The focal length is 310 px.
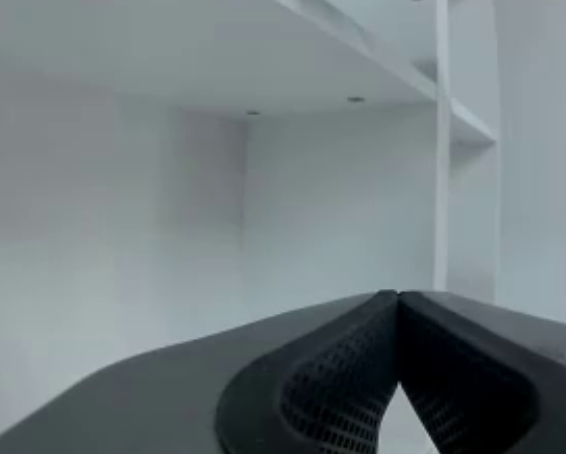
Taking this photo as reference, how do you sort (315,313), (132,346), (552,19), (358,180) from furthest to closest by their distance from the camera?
(552,19) > (132,346) > (358,180) > (315,313)

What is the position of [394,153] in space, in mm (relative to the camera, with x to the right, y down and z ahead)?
(90, -59, 243)

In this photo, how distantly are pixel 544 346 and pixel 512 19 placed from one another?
3.066 feet

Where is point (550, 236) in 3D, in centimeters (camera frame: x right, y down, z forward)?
(64.1, 6.4, 60.9)

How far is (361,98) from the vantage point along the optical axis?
224mm

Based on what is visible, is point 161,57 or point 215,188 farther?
point 215,188

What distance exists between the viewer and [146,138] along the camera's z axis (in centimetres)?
30.2

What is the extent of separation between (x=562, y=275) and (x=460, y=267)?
409 mm

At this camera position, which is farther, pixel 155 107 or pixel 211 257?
pixel 211 257

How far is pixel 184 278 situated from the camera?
359 mm

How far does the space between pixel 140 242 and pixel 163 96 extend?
5.46 inches

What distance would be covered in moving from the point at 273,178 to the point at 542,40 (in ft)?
2.602

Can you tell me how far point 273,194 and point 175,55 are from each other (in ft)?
0.672

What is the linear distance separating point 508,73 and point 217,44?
0.825 metres

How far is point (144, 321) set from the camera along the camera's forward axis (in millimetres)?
335

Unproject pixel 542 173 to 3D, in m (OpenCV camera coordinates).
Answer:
(0.629, -0.098, 0.599)

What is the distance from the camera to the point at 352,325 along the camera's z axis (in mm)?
91

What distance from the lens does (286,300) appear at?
0.361 meters

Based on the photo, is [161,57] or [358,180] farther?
[358,180]

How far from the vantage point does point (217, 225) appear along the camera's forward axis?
0.376 m

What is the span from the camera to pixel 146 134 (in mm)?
301

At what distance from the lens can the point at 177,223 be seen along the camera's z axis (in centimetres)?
34.3

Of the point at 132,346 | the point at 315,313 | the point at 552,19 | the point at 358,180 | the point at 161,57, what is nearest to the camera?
the point at 315,313
